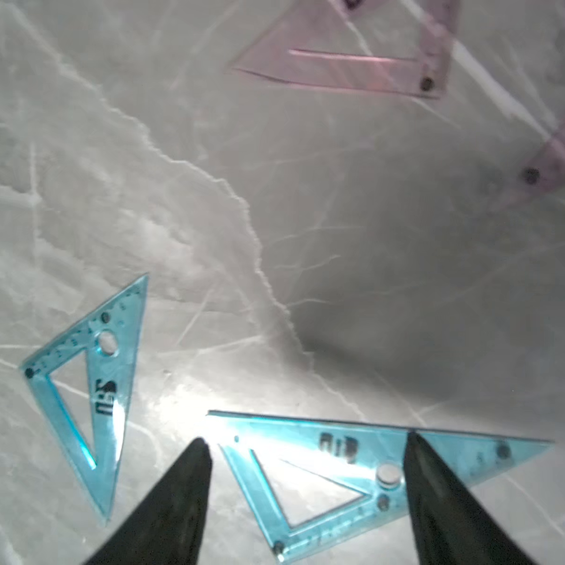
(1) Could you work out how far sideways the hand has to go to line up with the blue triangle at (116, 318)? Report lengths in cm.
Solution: left by 8.1
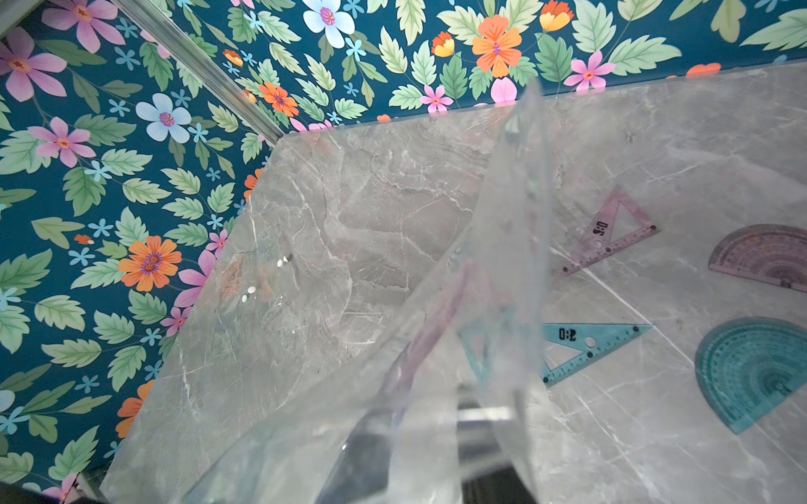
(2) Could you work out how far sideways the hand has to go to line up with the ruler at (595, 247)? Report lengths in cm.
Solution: right by 20.0
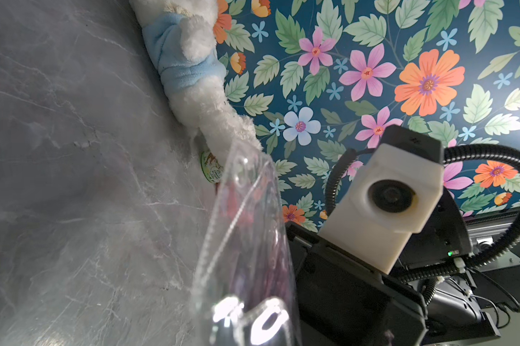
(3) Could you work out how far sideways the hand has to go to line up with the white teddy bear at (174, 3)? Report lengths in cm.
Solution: left by 11.8
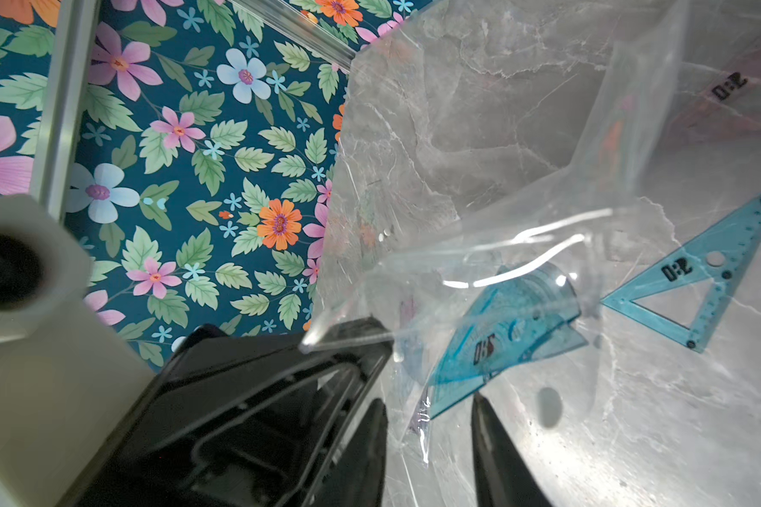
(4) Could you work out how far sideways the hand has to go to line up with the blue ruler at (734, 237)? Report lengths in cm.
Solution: right by 20.6
